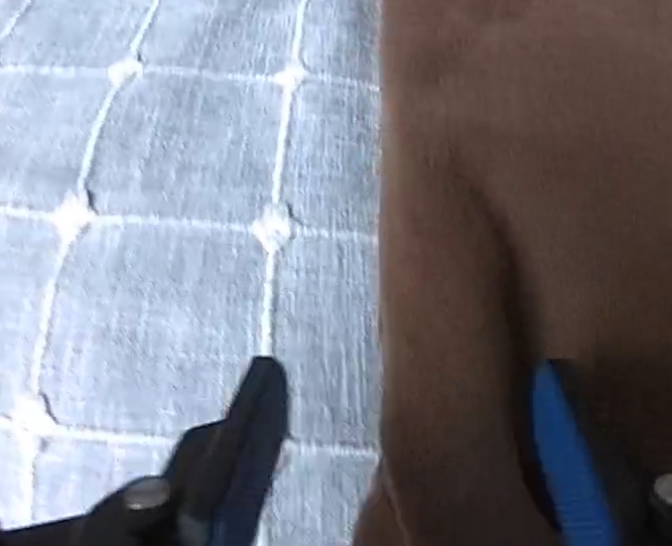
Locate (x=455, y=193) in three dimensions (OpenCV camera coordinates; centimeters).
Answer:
(2.7, -1.8, 14.0)

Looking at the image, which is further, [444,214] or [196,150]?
[196,150]

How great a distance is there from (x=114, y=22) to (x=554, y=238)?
0.200 m

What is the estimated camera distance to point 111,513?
74 mm

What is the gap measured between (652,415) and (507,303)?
0.043m

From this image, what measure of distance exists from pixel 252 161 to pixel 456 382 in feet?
0.390

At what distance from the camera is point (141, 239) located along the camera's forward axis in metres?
0.187

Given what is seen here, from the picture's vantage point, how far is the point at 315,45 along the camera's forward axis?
244mm

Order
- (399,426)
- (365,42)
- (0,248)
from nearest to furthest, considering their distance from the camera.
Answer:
(399,426) → (0,248) → (365,42)

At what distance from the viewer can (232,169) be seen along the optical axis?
0.206 metres

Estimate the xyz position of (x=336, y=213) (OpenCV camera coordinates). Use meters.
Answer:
(0.000, -0.020, 0.202)

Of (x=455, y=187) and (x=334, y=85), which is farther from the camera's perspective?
(x=334, y=85)

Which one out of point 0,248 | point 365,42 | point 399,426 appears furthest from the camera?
point 365,42

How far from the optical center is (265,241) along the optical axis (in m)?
0.193

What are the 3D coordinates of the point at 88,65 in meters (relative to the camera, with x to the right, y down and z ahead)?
(-0.099, -0.078, 0.221)

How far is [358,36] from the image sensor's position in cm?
25.0

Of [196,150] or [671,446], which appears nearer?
[671,446]

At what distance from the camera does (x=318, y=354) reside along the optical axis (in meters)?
0.177

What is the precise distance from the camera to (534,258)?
13.5cm

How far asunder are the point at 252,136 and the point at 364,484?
0.407ft

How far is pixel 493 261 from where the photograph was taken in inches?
5.22

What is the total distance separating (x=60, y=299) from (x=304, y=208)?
0.084m

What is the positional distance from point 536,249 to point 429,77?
6.0cm
